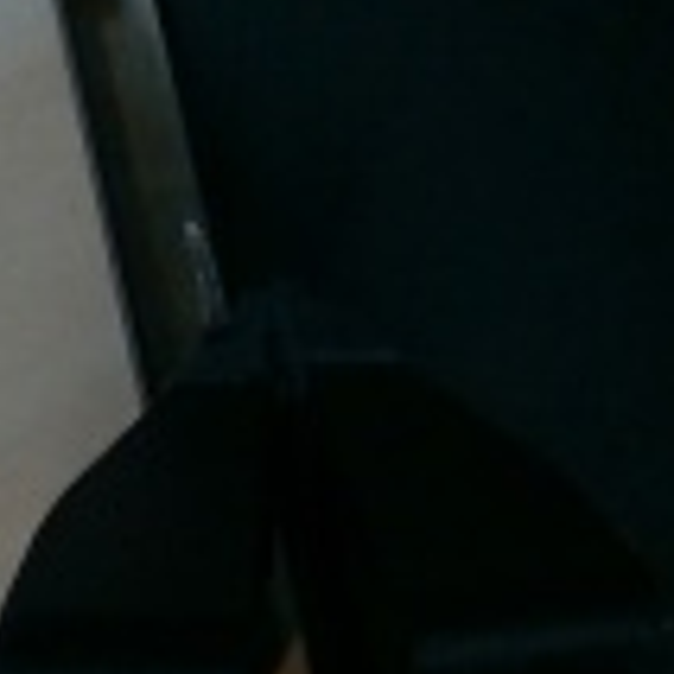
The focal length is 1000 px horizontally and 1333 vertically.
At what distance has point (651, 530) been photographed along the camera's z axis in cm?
23.7

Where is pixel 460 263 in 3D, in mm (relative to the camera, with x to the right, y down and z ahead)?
(29, -13, 243)

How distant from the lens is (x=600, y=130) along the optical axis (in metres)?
0.24

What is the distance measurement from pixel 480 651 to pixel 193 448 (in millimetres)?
35

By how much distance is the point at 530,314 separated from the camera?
241mm

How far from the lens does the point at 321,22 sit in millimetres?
249

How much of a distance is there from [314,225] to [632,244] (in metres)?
0.07

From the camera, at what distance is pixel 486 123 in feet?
0.80

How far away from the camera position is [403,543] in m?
0.09

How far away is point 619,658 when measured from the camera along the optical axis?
0.250 feet

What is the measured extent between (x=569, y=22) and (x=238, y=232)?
89 millimetres

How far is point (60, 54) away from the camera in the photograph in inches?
5.49

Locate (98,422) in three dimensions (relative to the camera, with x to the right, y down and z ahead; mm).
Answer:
(-33, 9, 136)

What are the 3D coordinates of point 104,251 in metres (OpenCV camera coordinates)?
(-0.033, -0.009, 0.138)

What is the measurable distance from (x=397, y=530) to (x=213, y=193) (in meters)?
0.17

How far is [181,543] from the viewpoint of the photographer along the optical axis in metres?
0.08

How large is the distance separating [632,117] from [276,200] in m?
0.09

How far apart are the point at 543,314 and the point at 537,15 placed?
0.179 ft
